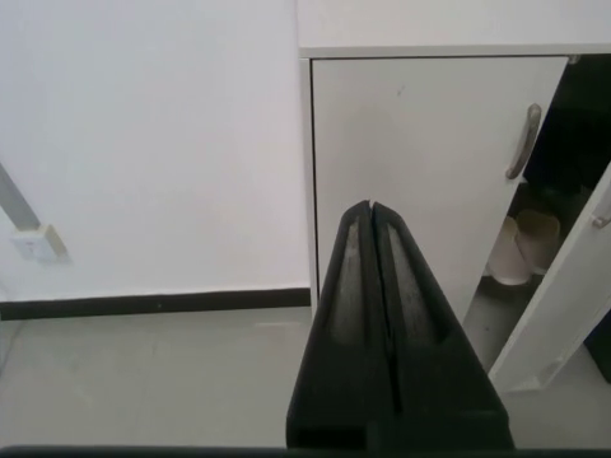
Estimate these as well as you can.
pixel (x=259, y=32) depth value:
660 mm
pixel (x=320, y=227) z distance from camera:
526 mm
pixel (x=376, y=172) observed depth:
475 mm
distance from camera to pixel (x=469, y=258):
602 mm
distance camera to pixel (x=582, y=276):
535 mm
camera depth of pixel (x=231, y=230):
950 mm
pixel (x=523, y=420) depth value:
912 mm
